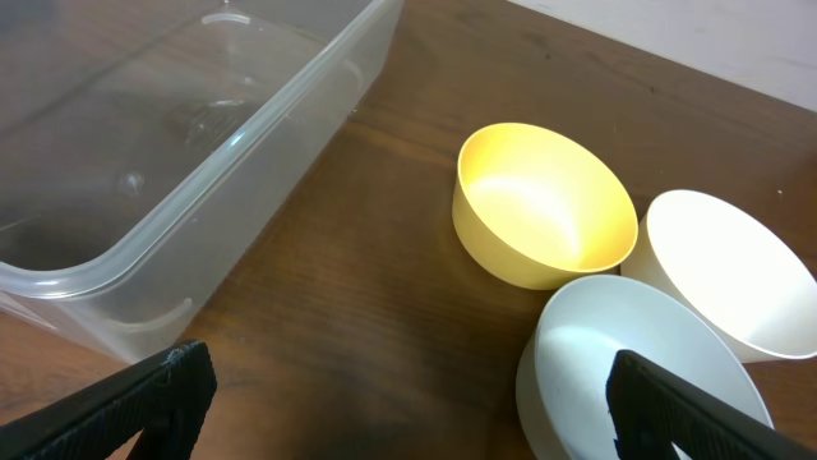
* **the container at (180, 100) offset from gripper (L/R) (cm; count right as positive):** -16.0
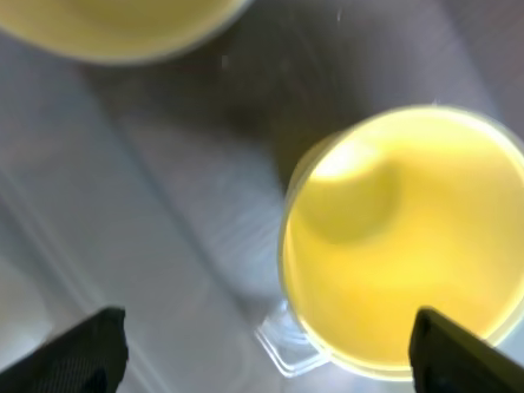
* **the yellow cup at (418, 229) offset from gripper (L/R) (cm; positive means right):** 6.9
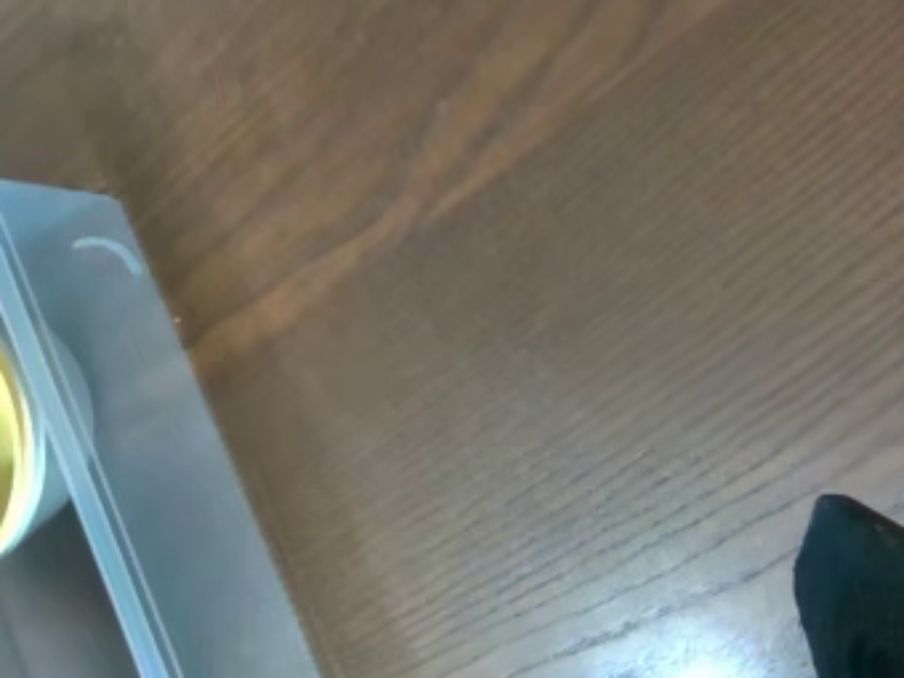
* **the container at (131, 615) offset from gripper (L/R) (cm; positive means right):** -7.8
